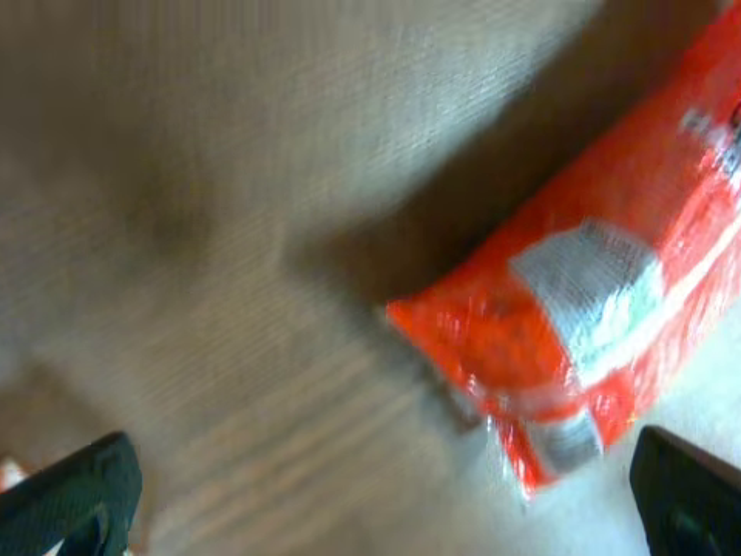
Question: How far from the tips of my gripper is the red bag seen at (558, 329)? Answer in inches. Leave out the unit.
Answer: 2.2

